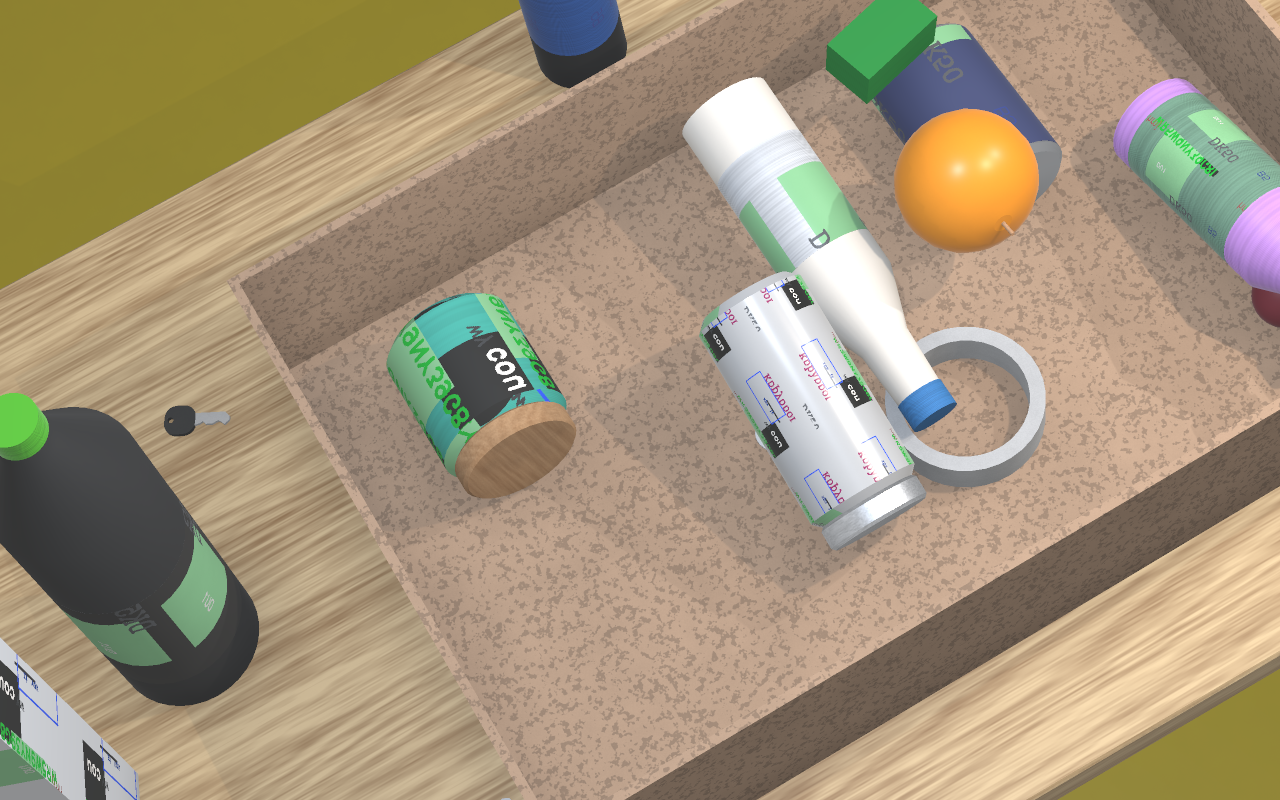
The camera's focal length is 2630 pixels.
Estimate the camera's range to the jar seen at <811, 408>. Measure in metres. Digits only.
1.50
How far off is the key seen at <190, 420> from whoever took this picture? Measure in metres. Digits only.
1.65
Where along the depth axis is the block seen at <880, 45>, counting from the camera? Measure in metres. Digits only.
1.57
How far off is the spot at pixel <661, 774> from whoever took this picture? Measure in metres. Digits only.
1.39
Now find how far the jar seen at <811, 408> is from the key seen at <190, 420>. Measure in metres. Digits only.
0.41
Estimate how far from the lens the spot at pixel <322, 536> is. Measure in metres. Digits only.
1.60
